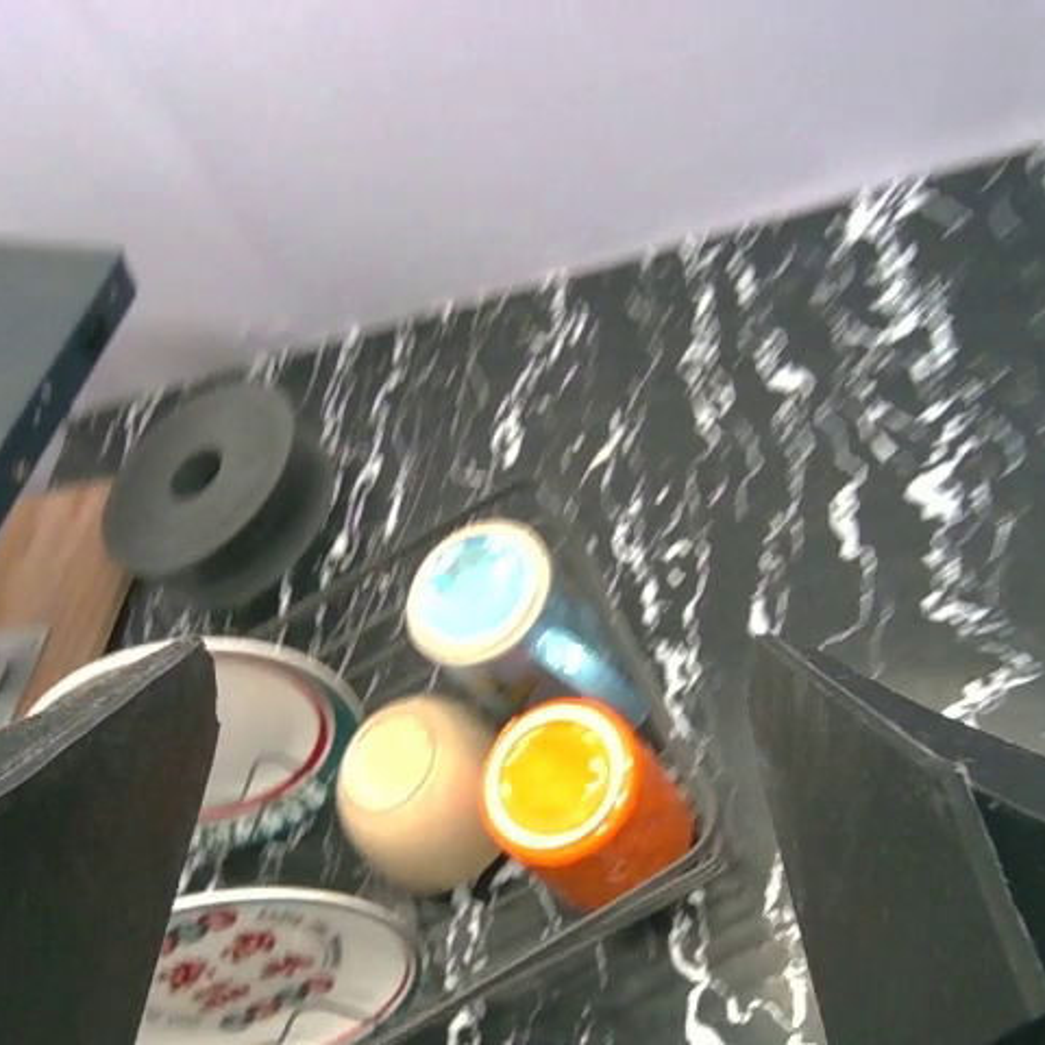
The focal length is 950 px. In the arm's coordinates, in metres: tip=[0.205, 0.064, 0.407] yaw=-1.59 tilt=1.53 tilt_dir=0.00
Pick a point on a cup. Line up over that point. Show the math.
Cup: pixel (582, 795)
Going straight down, the gripper lands at: (845, 1033)
Error right in the image ≈ -0.082 m
Error up in the image ≈ 0.091 m
Image right, in the arm's axes = (cos(yaw), sin(yaw)) = (cos(-1.59), sin(-1.59)) = (-0.019, -1.000)
Image up, in the arm's axes = (-sin(yaw), cos(yaw)) = (1.000, -0.019)
Move = error right × image right + error up × image up = -0.082 × (-0.019, -1.000) + 0.091 × (1.000, -0.019) = (0.093, 0.080) m
Target = tip + move = (0.205, 0.064) + (0.093, 0.080) = (0.298, 0.144) m
Distance to move = √(0.093² + 0.080²) = 0.123 m
Lined up already (within 0.02 m)? 0.123 ≥ 0.02, so no
